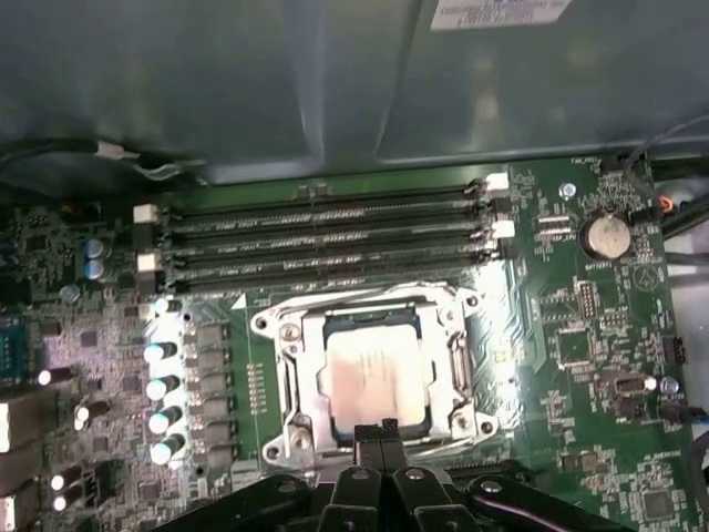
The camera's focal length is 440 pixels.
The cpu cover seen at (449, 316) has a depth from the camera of 19.2 centimeters.
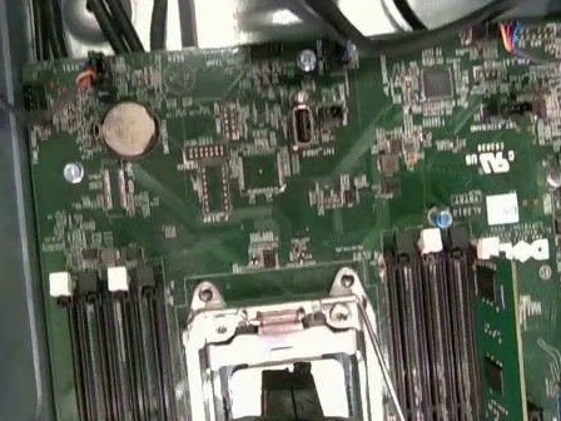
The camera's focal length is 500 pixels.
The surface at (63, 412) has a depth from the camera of 19.1 centimeters.
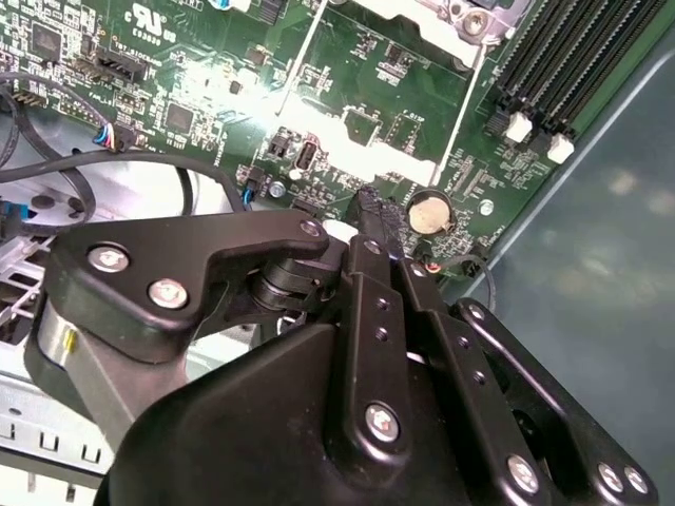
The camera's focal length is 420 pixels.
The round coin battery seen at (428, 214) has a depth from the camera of 19.9 centimeters.
